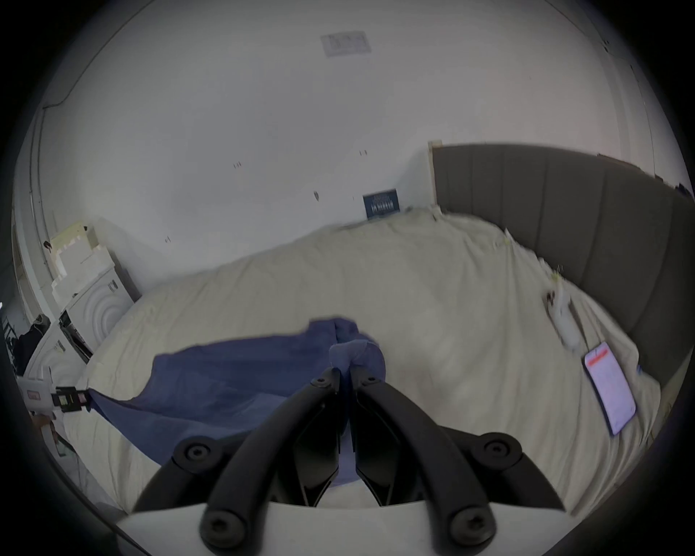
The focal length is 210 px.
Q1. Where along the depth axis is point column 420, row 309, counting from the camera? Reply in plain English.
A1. 38.1 cm.

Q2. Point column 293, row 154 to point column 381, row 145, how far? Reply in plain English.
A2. ~42.5 cm

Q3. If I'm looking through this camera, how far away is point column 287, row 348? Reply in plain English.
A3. Roughly 35.6 cm from the viewpoint.

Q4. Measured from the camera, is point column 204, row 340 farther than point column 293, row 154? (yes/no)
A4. No

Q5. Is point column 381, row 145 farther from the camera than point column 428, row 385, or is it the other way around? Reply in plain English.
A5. The farther one is point column 381, row 145.

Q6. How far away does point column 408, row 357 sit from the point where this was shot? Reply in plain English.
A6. Maybe 30.6 cm.

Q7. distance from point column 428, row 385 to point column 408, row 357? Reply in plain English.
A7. About 5.8 cm apart.

